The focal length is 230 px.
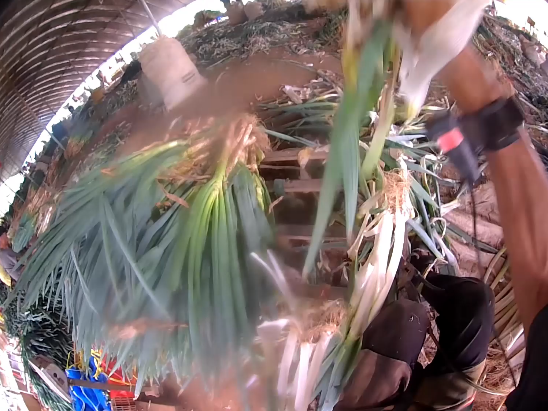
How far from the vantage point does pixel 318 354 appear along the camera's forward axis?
0.384 meters

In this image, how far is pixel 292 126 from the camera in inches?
49.95

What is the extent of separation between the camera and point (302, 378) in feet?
1.116

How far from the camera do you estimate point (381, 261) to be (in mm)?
464

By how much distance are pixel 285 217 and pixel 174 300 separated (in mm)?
640

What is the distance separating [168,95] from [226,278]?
7.164 feet

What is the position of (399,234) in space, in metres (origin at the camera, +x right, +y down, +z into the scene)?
(0.288, 0.063, 0.459)

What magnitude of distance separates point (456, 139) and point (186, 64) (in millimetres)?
2451

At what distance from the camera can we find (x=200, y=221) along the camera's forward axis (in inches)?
19.18

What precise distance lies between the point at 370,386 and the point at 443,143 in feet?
1.429

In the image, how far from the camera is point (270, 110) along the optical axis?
4.690ft

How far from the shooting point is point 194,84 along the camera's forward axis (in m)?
1.989

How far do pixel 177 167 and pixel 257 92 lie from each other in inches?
51.04

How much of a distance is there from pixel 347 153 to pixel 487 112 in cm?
23.1

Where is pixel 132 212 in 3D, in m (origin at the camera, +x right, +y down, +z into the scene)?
(-0.313, 0.011, 0.431)

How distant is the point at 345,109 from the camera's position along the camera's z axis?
0.926 feet

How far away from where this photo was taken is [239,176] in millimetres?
650

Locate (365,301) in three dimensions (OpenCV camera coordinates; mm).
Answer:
(218, 227, 470)
